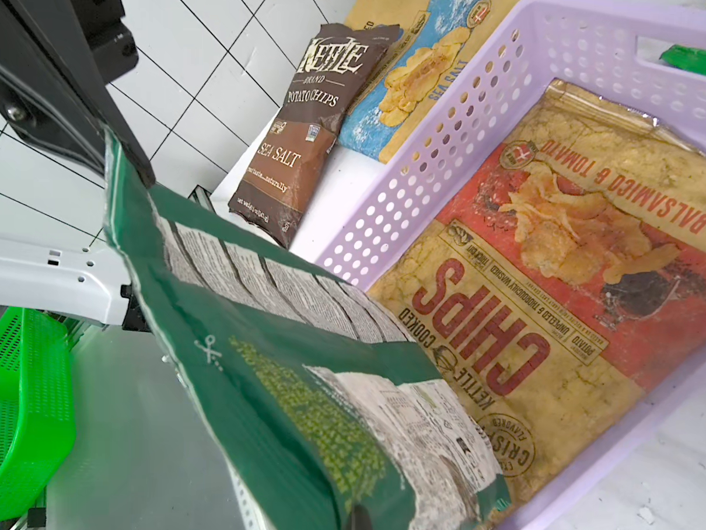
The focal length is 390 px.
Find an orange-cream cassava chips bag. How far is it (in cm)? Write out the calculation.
Position in the image: (605, 243)
Opposite edges: (496, 149), (682, 359)
Apparent size = sqrt((682 - 496)^2 + (359 - 149)^2) = 281 px
Actual size: about 21.0 cm
Distance from the camera = focal length * actual size / apparent size = 390 * 21.0 / 281 = 29.1 cm
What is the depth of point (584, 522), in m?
0.256
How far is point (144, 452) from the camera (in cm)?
55.0
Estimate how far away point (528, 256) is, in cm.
31.6
